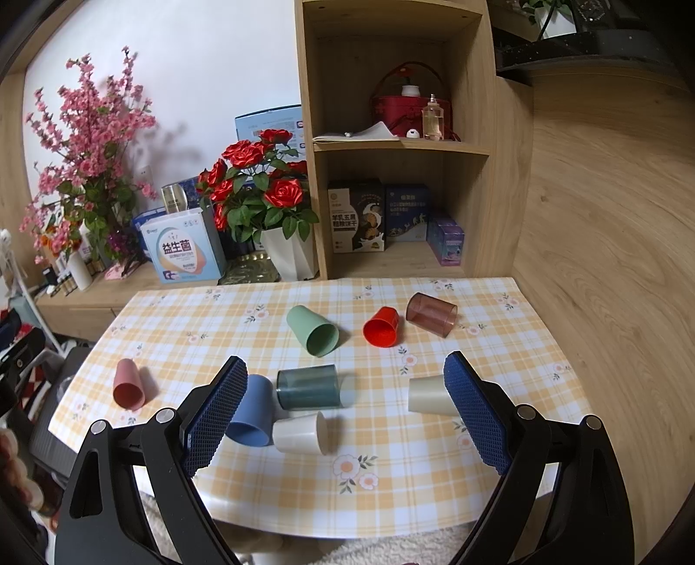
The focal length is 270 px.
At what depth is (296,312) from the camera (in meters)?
0.54

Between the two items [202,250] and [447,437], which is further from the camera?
[202,250]

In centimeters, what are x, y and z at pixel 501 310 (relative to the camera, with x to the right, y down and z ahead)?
(39.0, 5.4, 57.9)

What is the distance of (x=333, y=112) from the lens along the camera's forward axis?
0.75 metres

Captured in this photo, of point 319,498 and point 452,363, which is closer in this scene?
point 452,363

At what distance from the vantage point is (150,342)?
0.55 m

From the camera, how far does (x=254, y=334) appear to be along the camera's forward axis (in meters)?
0.57

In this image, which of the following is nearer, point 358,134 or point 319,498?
point 319,498

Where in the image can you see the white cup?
(300, 433)

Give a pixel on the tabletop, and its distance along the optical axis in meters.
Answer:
(435, 470), 0.304 meters

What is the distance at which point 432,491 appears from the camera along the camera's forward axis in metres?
0.28

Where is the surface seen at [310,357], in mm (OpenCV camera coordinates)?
(-63, 133, 509)

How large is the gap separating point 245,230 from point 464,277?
63.2 cm

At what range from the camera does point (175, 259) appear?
0.79 metres

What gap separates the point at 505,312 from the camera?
22.41 inches

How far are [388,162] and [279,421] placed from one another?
857 millimetres

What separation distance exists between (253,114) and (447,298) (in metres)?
0.82

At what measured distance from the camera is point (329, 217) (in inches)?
33.11

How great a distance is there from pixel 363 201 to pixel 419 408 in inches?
25.01
